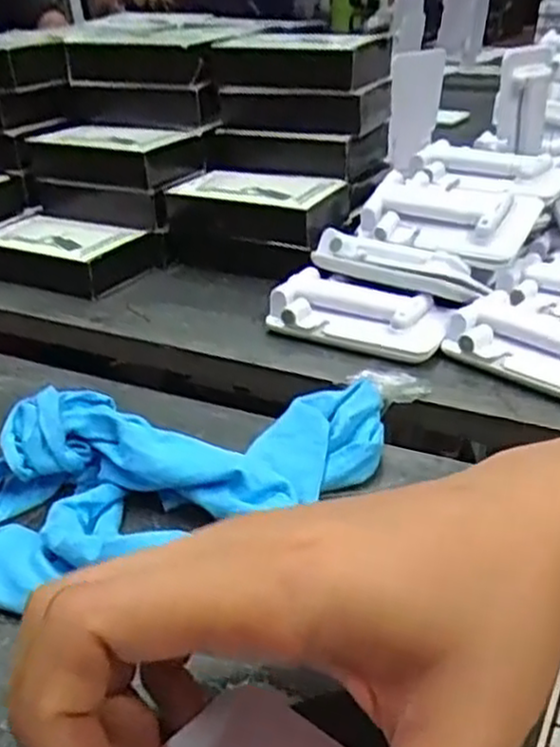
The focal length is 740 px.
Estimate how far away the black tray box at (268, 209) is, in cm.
54.0
